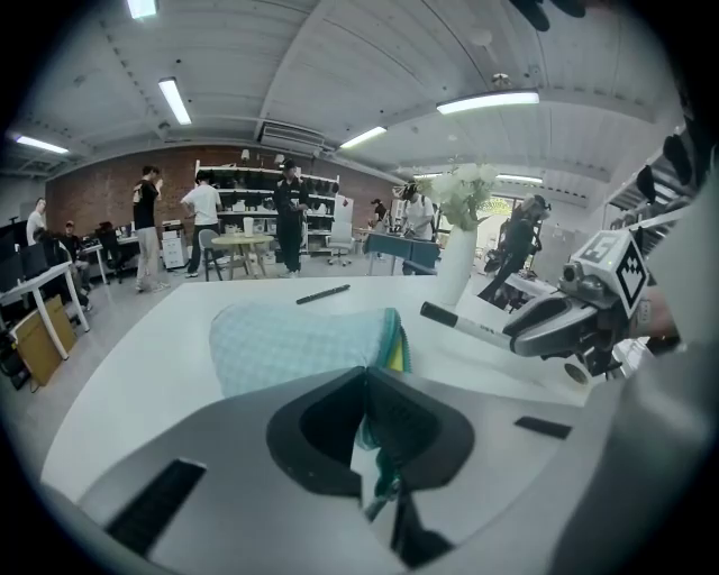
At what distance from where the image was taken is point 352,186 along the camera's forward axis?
4.293 m

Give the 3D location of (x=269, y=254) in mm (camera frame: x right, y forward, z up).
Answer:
(-1951, 3231, 671)

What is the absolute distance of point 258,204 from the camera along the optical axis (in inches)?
113.26

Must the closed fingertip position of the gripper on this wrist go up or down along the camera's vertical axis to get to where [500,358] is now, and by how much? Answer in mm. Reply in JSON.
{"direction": "down", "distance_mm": 62}

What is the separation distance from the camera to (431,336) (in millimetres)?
265

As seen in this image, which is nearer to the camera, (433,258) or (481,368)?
(481,368)

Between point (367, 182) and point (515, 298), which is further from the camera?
point (367, 182)

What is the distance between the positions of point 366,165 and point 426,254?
3.783 metres

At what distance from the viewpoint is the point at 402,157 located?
3815 mm

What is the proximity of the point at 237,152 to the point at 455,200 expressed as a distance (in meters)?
4.559

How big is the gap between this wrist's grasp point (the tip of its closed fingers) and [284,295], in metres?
0.288

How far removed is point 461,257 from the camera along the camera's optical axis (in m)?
0.342

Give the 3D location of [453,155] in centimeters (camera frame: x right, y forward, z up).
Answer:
(212.3, 313.5, 309.8)

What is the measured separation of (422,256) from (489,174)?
1878 mm

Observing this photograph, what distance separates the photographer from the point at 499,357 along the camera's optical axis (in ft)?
0.716

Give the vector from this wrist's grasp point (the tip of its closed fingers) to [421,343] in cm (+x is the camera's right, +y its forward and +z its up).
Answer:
(8.2, 13.6, -3.4)

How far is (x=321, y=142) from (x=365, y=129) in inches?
39.38

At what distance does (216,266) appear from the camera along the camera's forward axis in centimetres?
140.5

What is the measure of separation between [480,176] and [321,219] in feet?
13.245

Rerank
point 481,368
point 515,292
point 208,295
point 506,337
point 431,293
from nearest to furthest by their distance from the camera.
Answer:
1. point 506,337
2. point 481,368
3. point 208,295
4. point 431,293
5. point 515,292

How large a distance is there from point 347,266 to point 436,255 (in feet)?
6.314

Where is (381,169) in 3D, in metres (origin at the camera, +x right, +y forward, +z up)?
(0.535, 4.393, 3.462)

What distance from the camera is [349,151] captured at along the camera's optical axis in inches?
147.10

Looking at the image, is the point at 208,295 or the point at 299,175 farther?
the point at 299,175

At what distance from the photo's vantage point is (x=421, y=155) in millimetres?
3511

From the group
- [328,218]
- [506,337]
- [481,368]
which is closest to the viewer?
[506,337]

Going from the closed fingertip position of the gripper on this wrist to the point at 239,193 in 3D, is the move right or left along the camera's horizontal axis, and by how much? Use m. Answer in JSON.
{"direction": "left", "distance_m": 2.371}
